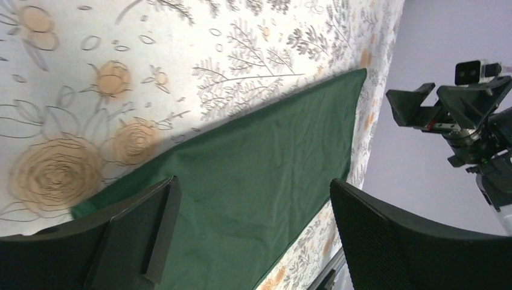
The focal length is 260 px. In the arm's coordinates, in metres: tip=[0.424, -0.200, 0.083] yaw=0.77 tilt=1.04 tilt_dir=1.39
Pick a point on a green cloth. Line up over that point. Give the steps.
Green cloth: at (256, 168)
Going straight down, the gripper lands at: (186, 158)
Gap right in the image ≈ 0.093 m
Gap up in the image ≈ -0.045 m
Image right, in the arm's axes = (cos(yaw), sin(yaw)) = (cos(0.77), sin(0.77)) = (0.718, 0.696)
Image up, in the arm's axes = (-sin(yaw), cos(yaw)) = (-0.696, 0.718)
Move = gap right · image right + gap up · image up = 0.093 · (0.718, 0.696) + (-0.045) · (-0.696, 0.718) = (0.098, 0.032) m
Target = tip + move = (0.424, -0.200) + (0.098, 0.032) = (0.522, -0.168) m
Distance to move = √(0.098² + 0.032²) = 0.103 m
Already lined up (within 0.02 m)? 0.103 ≥ 0.02, so no
